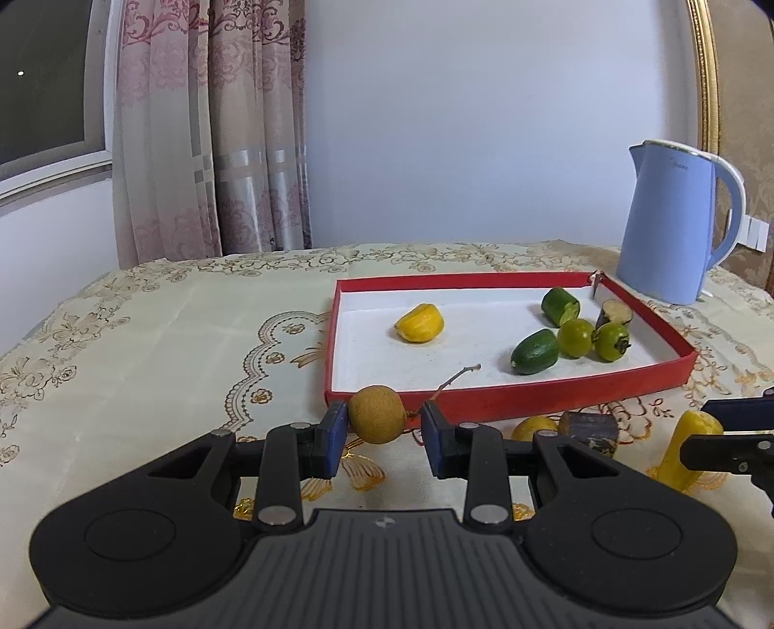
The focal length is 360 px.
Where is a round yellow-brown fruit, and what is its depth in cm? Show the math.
Location: (377, 413)
Opposite edges: (364, 387), (388, 442)
Apparent size = √((388 - 364)² + (442 - 387)²) = 60 px
Real size ≈ 2.6 cm
Distance = focal length × real size / apparent size = 360 × 2.6 / 60 = 15.6 cm
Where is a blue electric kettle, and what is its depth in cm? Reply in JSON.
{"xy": [667, 254], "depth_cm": 39.1}
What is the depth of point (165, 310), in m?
0.388
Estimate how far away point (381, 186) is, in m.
1.155
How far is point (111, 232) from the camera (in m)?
0.704
